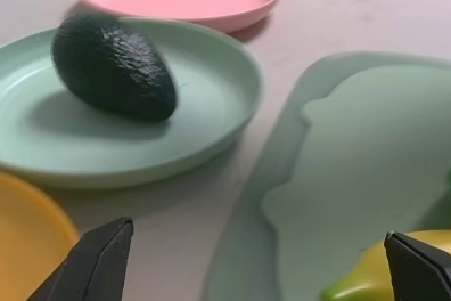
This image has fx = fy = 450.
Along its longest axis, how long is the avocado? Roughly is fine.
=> Roughly 0.09 m.
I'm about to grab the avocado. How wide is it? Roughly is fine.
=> Roughly 0.05 m.
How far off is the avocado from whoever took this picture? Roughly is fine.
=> Roughly 0.27 m.
